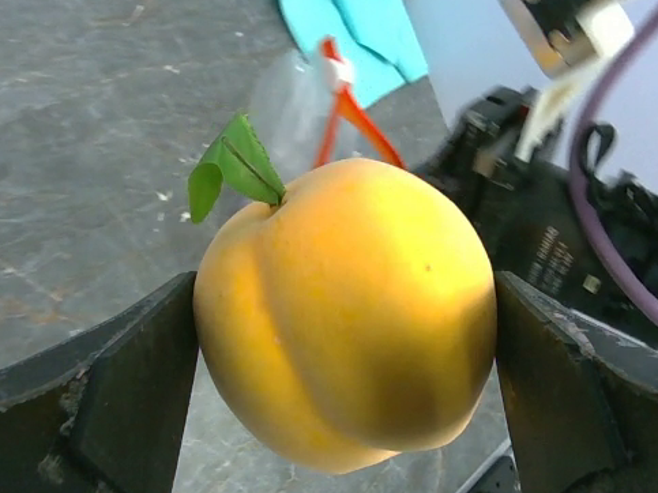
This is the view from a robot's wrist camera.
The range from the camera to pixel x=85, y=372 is 0.086 m.
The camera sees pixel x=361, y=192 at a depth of 0.118 m.
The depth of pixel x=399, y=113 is 0.734 m.
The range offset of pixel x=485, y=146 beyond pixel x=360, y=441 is 0.094 m.
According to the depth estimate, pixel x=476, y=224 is 0.232 m from the camera.
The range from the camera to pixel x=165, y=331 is 0.120 m.
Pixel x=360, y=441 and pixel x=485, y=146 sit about 0.137 m from each other.
